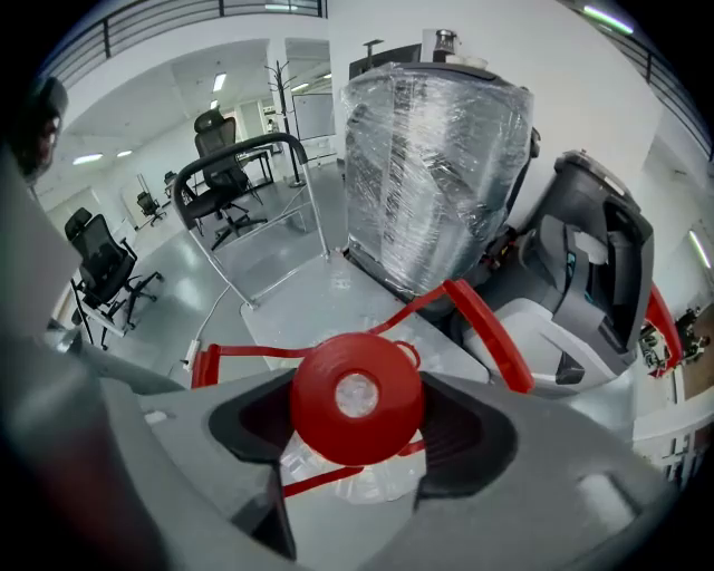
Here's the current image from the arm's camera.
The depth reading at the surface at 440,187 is 43 centimetres.
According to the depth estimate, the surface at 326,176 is 240 centimetres from the camera.
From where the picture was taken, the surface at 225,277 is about 57 centimetres away.
